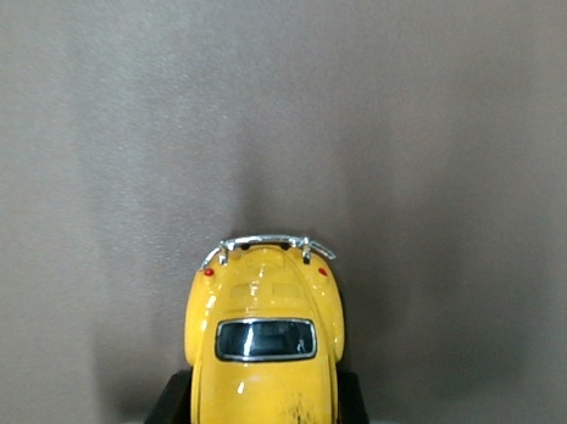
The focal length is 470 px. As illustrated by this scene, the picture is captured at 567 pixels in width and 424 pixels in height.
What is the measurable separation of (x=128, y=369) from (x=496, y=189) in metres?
0.132

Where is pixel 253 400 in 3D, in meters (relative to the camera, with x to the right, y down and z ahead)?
(-0.007, 0.046, 0.115)

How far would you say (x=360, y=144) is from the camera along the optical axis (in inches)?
5.78

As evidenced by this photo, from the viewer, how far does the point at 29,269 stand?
0.485 feet

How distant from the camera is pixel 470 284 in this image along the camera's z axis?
15.2 cm

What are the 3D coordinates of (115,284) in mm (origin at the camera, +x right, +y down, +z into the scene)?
(-53, 23, 149)

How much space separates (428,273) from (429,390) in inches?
1.58

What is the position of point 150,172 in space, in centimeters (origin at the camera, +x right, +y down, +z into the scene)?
(-4.1, -1.2, 14.6)

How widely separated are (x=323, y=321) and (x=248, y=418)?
1.27 inches

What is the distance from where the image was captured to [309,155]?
14.7 cm

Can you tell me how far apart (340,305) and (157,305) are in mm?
58

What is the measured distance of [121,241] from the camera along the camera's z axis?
0.148 m

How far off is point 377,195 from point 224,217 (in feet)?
0.158

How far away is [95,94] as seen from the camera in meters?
0.143

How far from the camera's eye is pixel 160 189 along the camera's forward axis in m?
0.147

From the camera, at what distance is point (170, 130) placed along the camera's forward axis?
145mm

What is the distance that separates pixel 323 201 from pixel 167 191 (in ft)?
0.159

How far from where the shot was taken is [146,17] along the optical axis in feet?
0.465
